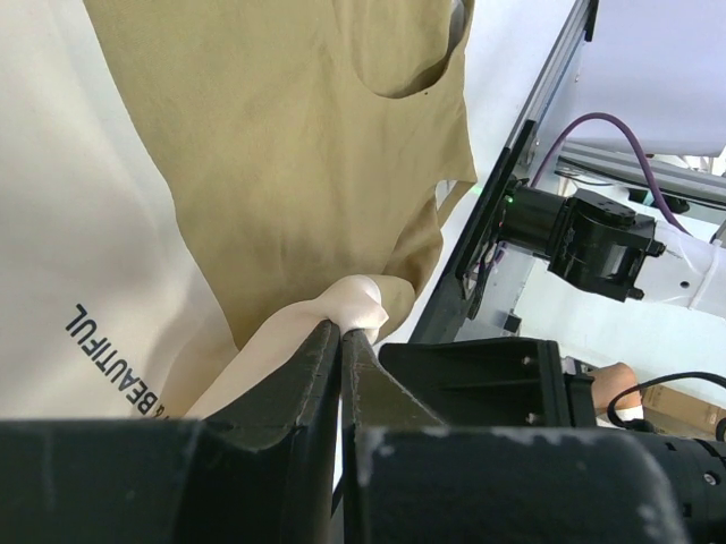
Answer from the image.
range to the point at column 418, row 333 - 447 mm.
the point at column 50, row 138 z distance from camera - 108 mm.
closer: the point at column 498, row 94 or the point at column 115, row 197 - The point at column 115, row 197.
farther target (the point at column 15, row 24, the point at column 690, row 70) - The point at column 690, row 70.
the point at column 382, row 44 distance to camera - 216 mm.
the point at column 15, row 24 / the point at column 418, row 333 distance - 385 mm.
